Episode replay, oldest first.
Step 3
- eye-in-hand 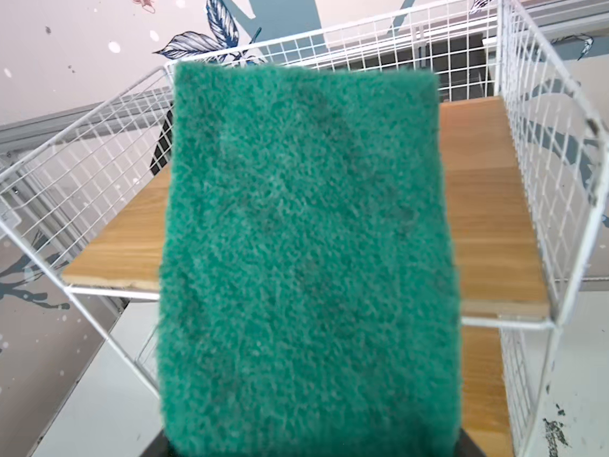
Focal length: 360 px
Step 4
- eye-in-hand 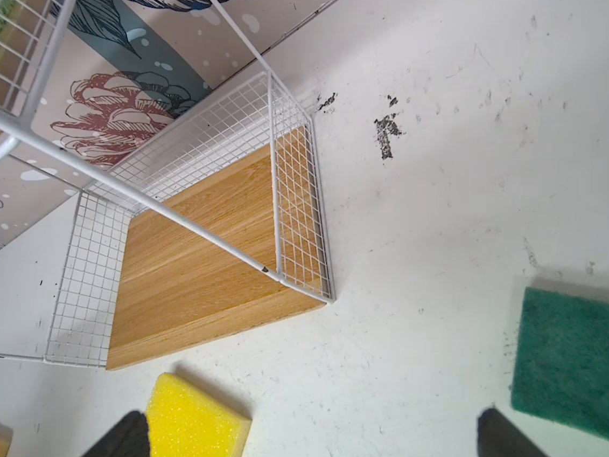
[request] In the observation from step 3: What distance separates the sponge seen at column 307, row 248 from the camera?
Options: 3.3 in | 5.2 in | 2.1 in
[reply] 3.3 in
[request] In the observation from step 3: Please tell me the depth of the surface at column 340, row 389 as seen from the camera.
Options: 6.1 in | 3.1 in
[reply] 3.1 in
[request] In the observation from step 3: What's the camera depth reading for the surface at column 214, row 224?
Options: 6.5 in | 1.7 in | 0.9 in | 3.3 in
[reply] 3.3 in
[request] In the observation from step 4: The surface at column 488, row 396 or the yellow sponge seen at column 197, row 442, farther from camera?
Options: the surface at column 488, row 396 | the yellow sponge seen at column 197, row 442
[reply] the yellow sponge seen at column 197, row 442
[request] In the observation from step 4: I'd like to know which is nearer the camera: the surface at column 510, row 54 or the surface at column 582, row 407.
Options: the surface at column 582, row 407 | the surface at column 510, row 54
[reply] the surface at column 582, row 407
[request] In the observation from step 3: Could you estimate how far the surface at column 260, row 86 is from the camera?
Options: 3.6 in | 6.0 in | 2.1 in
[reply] 3.6 in
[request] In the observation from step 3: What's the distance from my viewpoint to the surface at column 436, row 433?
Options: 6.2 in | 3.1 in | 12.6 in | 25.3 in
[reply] 3.1 in
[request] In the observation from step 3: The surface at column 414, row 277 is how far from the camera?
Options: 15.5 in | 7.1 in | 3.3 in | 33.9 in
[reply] 3.3 in
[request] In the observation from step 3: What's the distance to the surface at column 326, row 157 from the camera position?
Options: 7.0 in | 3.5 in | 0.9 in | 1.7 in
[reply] 3.5 in
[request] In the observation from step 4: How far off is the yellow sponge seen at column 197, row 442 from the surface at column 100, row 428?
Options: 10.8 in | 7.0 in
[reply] 7.0 in
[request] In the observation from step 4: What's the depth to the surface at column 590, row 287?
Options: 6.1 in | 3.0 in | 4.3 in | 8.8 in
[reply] 8.8 in
